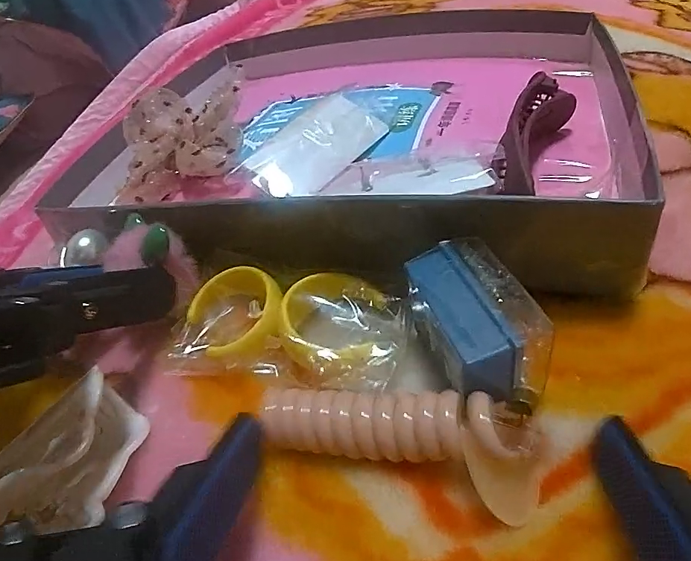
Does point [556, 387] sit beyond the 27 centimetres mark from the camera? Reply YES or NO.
NO.

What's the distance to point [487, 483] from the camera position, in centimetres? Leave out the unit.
9.4

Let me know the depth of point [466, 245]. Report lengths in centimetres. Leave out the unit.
12.7

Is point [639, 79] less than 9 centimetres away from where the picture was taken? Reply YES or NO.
NO.

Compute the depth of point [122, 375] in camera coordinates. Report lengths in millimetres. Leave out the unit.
162

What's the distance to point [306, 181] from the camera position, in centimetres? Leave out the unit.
20.3

